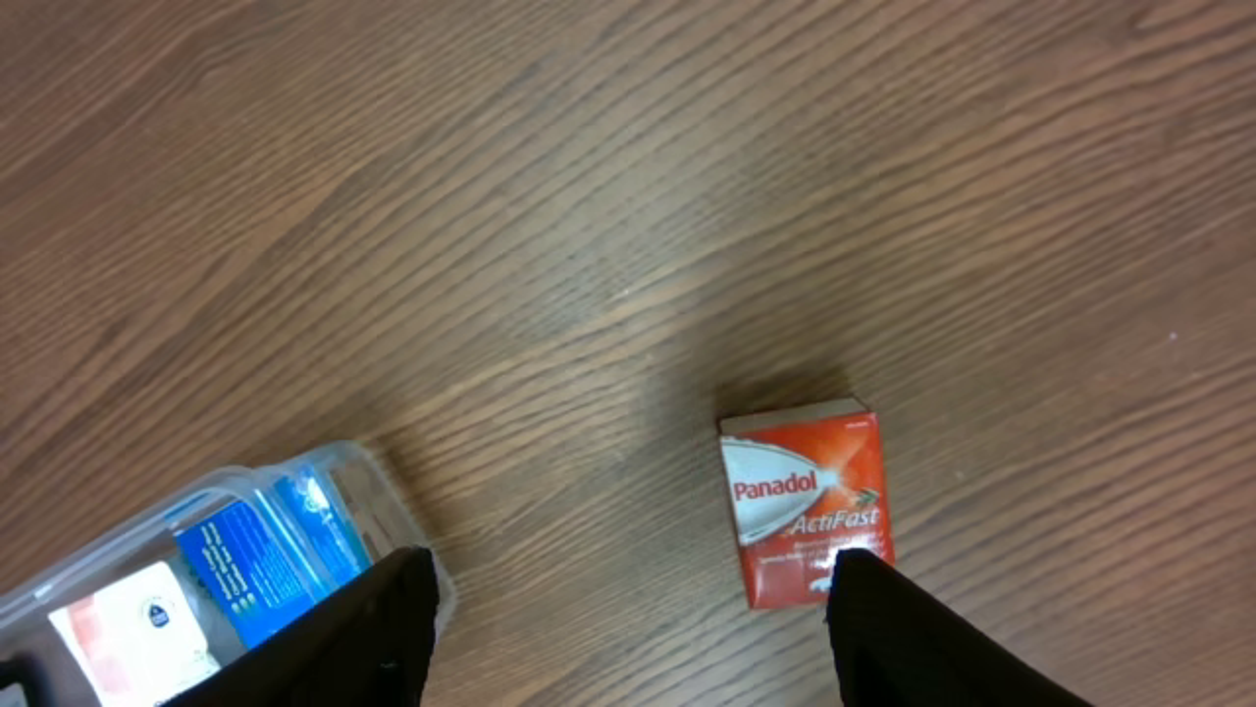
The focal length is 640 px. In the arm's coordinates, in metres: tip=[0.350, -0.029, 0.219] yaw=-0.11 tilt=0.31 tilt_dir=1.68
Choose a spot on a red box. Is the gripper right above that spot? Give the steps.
Red box: pixel (805, 470)
Spot straight below the gripper: (655, 361)
Gap right in the picture ≈ 0.069 m
Gap up in the picture ≈ -0.044 m
Picture right, in the arm's axes = (cos(yaw), sin(yaw)) = (cos(-0.11), sin(-0.11)) = (0.994, -0.110)
Picture up, in the arm's axes = (-sin(yaw), cos(yaw)) = (0.110, 0.994)
Move = gap right · picture right + gap up · picture up = 0.069 · (0.994, -0.110) + (-0.044) · (0.110, 0.994) = (0.064, -0.051) m
Target = tip + move = (0.350, -0.029) + (0.064, -0.051) = (0.414, -0.080) m
Distance to move = √(0.064² + (-0.051)²) = 0.082 m
Lined up (within 0.02 m)? 0.082 ≥ 0.02, so no
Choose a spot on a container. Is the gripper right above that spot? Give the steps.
Container: pixel (207, 572)
Spot straight below the gripper: (655, 361)
Gap right in the picture ≈ -0.221 m
Gap up in the picture ≈ -0.104 m
Picture right, in the arm's axes = (cos(yaw), sin(yaw)) = (cos(-0.11), sin(-0.11)) = (0.994, -0.110)
Picture up, in the arm's axes = (-sin(yaw), cos(yaw)) = (0.110, 0.994)
Move = gap right · picture right + gap up · picture up = -0.221 · (0.994, -0.110) + (-0.104) · (0.110, 0.994) = (-0.231, -0.079) m
Target = tip + move = (0.350, -0.029) + (-0.231, -0.079) = (0.119, -0.108) m
Distance to move = √((-0.231)² + (-0.079)²) = 0.244 m
Lined up (within 0.02 m)? 0.244 ≥ 0.02, so no
